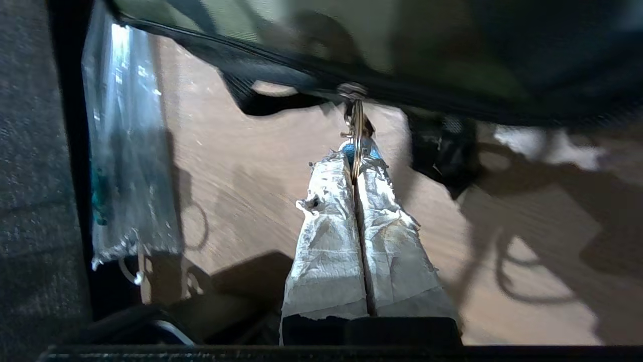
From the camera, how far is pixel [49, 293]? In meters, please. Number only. 0.559
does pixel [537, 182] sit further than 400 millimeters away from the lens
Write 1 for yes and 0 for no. 0
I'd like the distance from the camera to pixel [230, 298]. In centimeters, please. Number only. 46.5
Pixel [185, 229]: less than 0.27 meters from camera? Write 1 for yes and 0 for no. 0
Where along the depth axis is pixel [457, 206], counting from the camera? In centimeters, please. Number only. 29.6
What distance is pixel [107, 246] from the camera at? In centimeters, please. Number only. 56.0
